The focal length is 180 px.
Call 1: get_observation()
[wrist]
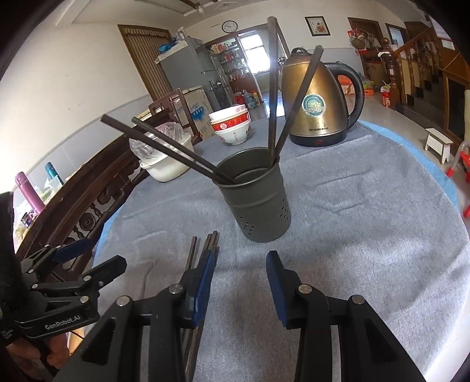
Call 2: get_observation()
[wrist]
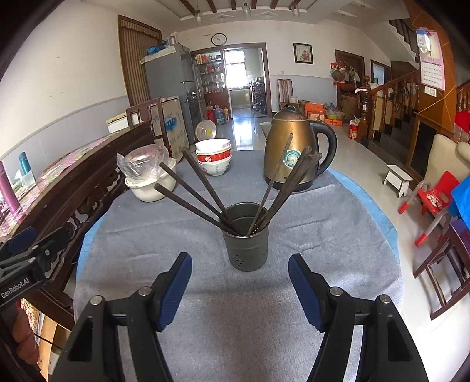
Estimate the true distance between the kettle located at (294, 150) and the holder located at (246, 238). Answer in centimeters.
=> Just about 29.0 cm.
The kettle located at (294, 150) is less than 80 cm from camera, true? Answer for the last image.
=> Yep
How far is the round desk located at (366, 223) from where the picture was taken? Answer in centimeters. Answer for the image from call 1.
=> Looks like 19.5 cm.
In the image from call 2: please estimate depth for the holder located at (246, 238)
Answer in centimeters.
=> About 25.8 cm from the camera.
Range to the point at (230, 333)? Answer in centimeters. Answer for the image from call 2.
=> Looks like 22.9 cm.
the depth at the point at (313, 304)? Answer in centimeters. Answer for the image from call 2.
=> Close to 7.3 cm.
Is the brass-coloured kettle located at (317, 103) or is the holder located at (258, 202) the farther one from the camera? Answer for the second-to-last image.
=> The brass-coloured kettle is deeper.
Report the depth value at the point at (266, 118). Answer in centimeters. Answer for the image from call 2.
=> 405.7 cm or so.
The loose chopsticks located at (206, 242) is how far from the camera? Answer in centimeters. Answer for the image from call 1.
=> That's 25.7 cm.
